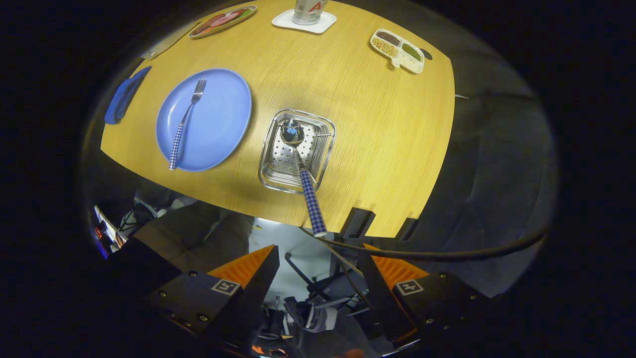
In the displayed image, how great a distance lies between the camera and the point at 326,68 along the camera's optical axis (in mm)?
243

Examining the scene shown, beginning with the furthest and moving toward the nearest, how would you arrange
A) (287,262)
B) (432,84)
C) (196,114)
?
(287,262)
(432,84)
(196,114)

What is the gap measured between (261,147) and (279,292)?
71.48 inches

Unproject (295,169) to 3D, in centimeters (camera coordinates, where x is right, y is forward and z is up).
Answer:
(-4.6, 28.7, 3.2)

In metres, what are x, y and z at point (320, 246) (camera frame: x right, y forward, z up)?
(-0.014, 1.306, -0.596)

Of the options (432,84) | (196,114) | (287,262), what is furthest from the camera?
(287,262)

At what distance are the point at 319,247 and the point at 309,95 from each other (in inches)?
51.95

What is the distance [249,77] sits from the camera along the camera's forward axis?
220 mm

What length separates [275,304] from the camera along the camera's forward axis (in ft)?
4.59

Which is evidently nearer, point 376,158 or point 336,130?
point 336,130

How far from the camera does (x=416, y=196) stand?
0.37 metres

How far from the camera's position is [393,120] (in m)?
0.30

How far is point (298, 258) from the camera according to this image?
1297mm

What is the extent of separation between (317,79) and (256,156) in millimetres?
204

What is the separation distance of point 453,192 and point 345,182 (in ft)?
1.94

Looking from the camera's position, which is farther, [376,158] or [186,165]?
[376,158]

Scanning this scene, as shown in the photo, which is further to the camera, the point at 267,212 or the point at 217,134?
the point at 267,212

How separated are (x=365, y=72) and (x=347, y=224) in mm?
391

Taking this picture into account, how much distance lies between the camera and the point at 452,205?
0.56 meters

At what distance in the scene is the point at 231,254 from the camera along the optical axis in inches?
16.30

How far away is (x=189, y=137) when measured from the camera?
0.731ft

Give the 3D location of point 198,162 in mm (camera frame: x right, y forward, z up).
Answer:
(-228, 234, 48)

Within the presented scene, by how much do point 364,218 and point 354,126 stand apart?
0.739 feet
